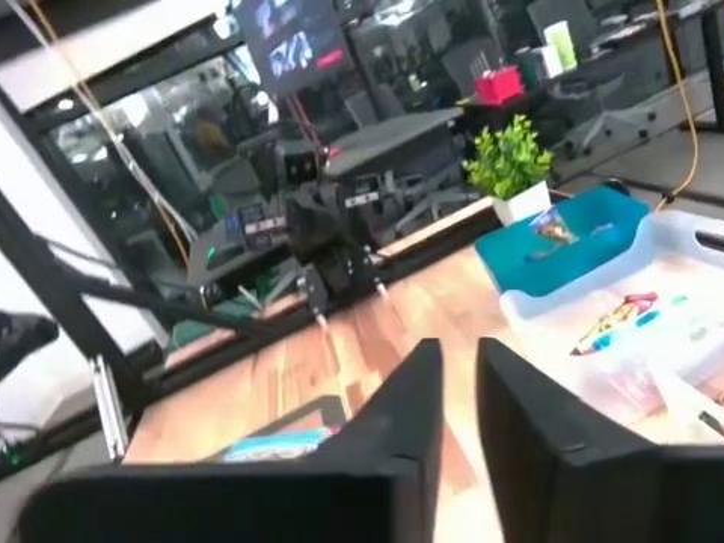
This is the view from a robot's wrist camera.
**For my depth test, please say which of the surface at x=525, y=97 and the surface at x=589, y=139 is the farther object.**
Of the surface at x=525, y=97 and the surface at x=589, y=139, the one farther from the camera is the surface at x=589, y=139.

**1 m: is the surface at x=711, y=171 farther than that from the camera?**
Yes.

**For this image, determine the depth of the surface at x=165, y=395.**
Along the camera's viewing axis, the surface at x=165, y=395 is 0.81 m out.

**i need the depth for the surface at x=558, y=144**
The image puts the surface at x=558, y=144 at a depth of 3.48 m.

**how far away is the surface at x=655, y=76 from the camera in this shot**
From the look of it, the surface at x=655, y=76 is 3.61 m from the camera.

